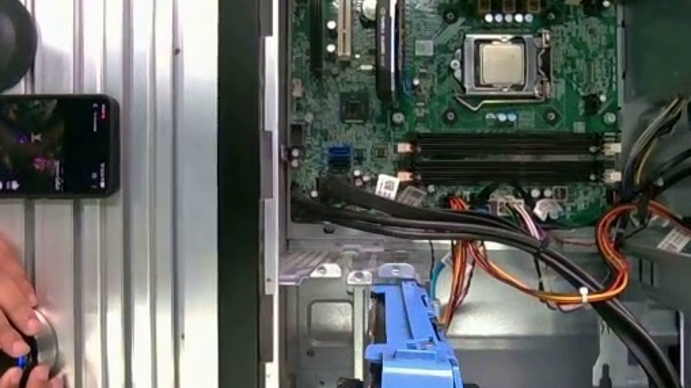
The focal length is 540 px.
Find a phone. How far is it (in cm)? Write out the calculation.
Pixel: (16, 145)
Edges: (31, 95), (31, 197)
Span in the image = 197 - 95 = 102 px
Physical span: about 7.8 cm
Distance from the camera = focal length * physical span / span in the image = 540 * 7.8 / 102 = 41.3 cm
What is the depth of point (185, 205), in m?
0.42
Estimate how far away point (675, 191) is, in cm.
40.3
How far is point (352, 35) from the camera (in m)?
0.39
